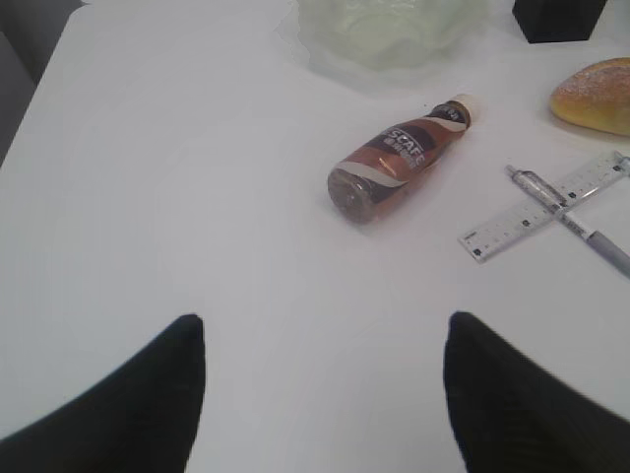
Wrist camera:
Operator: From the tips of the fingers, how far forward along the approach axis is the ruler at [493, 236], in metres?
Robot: 0.279 m.
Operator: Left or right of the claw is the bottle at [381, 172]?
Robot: Right.
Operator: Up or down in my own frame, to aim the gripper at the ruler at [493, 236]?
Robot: Down.
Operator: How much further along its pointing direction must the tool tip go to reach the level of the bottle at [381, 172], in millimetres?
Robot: 271 mm.
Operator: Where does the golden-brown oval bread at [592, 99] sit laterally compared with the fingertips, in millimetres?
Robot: Right: 248 mm.
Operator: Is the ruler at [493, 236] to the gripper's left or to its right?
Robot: Right.
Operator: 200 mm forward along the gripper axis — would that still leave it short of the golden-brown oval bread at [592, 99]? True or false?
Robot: True.
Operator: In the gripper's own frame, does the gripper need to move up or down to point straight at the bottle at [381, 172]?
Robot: Down.
